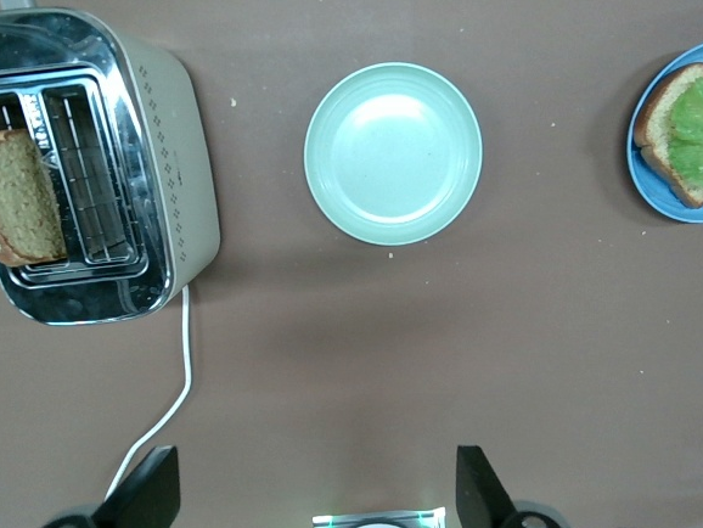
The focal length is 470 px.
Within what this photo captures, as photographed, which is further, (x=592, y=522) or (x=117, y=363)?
(x=592, y=522)

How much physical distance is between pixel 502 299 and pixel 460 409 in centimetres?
16.4

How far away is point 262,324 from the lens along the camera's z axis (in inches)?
23.75

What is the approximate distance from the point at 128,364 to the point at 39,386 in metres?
0.129

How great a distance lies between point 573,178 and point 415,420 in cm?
37.1

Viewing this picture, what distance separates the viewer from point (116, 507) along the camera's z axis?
113 mm

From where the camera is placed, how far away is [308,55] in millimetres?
523

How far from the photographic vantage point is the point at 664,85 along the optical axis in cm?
50.8

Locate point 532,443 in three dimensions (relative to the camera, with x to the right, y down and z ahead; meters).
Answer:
(0.254, 0.252, 0.653)

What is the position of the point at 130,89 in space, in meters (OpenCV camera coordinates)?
(-0.171, -0.135, 0.365)

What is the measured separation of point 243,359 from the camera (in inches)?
24.23

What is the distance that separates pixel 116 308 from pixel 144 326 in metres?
0.211

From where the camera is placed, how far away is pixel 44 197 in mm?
392

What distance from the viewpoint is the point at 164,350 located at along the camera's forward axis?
24.08 inches

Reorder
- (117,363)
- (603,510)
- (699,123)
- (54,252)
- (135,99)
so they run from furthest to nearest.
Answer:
(603,510) > (117,363) > (699,123) > (54,252) > (135,99)

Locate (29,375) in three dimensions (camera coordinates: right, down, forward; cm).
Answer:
(-43.0, 14.9, 61.8)

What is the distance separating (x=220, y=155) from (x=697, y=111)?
518mm

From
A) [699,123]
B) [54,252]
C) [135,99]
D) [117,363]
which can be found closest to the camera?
[135,99]

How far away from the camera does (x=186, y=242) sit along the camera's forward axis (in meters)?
0.438

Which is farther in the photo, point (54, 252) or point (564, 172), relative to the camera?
point (564, 172)

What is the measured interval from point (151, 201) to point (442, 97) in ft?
1.063

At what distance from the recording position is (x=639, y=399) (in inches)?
25.07
